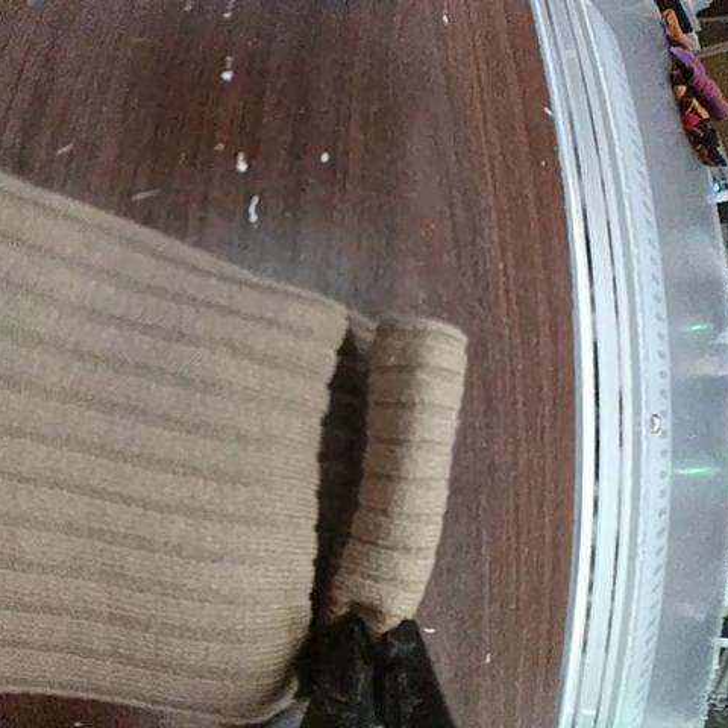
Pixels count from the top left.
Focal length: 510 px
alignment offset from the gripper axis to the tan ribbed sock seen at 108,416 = Left 2 inches and up 2 inches
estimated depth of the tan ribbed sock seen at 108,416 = 3 inches
